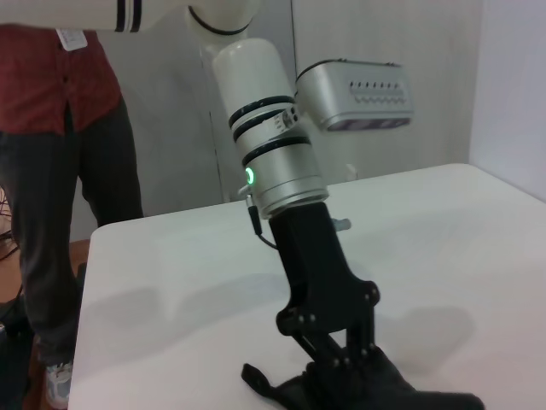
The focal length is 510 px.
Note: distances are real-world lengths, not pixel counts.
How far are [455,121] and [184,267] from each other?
776mm

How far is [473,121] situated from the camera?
31.25 inches

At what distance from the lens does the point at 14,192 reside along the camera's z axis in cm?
112.0

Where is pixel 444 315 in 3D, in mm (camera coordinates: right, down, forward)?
(157, 103, 490)

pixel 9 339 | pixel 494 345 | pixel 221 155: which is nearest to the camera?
pixel 494 345

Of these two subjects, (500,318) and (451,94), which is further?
(451,94)

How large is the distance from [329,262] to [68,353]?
4.191ft

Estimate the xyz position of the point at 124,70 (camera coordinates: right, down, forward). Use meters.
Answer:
(-0.525, -0.463, 1.770)

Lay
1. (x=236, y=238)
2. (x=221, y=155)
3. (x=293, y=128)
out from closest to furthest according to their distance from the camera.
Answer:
1. (x=293, y=128)
2. (x=236, y=238)
3. (x=221, y=155)

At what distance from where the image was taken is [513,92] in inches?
27.57

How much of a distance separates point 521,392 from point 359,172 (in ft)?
4.267

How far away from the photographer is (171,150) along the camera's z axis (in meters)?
1.931

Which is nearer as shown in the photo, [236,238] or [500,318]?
[500,318]

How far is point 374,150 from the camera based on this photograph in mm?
1537

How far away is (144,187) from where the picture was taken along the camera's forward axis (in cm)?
196.9

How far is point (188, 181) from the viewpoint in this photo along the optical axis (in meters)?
2.009

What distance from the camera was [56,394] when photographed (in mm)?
1422

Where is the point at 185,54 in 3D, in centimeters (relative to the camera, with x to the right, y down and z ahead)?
(-32.4, -53.2, 181.2)

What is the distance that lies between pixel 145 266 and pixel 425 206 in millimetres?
372

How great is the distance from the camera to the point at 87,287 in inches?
22.33

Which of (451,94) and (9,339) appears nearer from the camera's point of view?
(451,94)

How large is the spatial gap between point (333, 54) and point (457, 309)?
4.334ft

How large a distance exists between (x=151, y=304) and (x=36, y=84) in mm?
680
